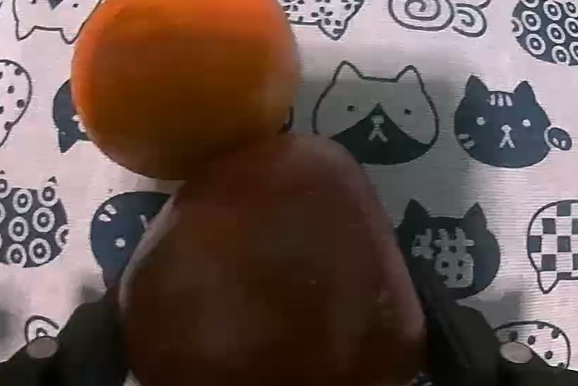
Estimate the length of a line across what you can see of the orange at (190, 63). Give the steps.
Real span ~ 5.8 cm
Edge pixels: (80, 117), (286, 18)
Span in the image = sqrt((286 - 80)**2 + (117 - 18)**2) = 229 px
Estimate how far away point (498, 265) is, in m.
0.128
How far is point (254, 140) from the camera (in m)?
0.101
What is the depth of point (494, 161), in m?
0.136
